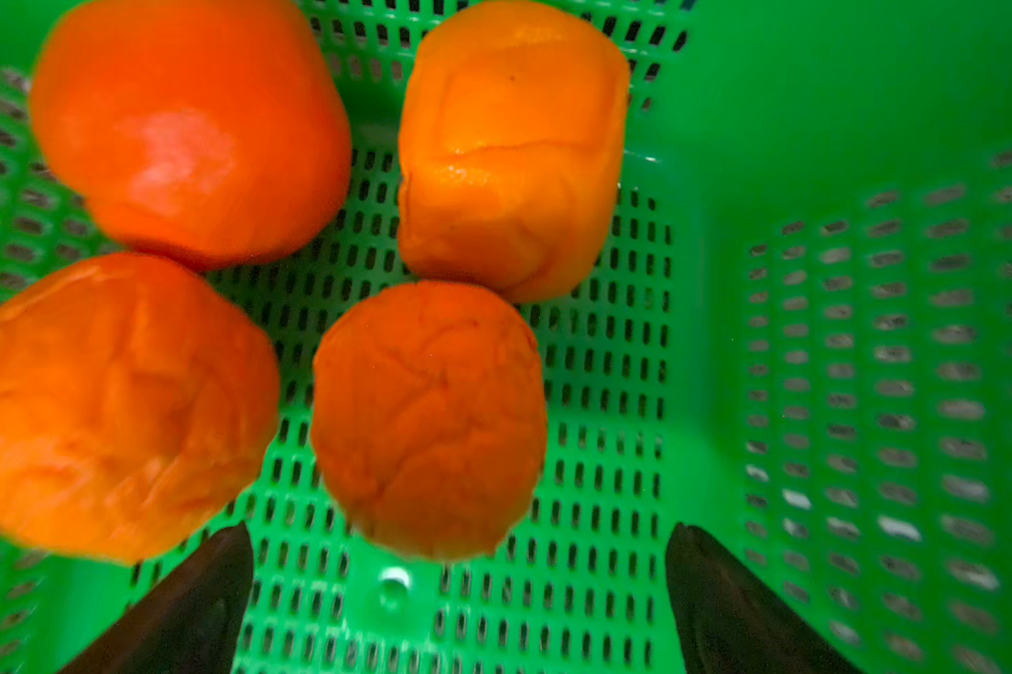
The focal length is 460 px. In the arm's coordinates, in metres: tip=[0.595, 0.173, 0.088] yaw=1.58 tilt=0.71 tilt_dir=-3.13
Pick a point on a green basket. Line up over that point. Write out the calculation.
Green basket: at (868, 80)
Spot straight below the gripper: (458, 545)
Gap right in the picture: about 0.098 m
Gap up in the picture: about 0.098 m
Picture right, in the arm's axes = (cos(yaw), sin(yaw)) = (cos(1.58), sin(1.58)) = (-0.009, 1.000)
Picture up, in the arm's axes = (-sin(yaw), cos(yaw)) = (-1.000, -0.009)
Move = gap right * picture right + gap up * picture up = 0.098 * (-0.009, 1.000) + 0.098 * (-1.000, -0.009) = (-0.099, 0.097) m
Target = tip + move = (0.595, 0.173) + (-0.099, 0.097) = (0.496, 0.270) m
Distance to move = sqrt((-0.099)^2 + 0.097^2) = 0.139 m
Lined up before moving (within 0.02 m)? 0.139 >= 0.02, so no
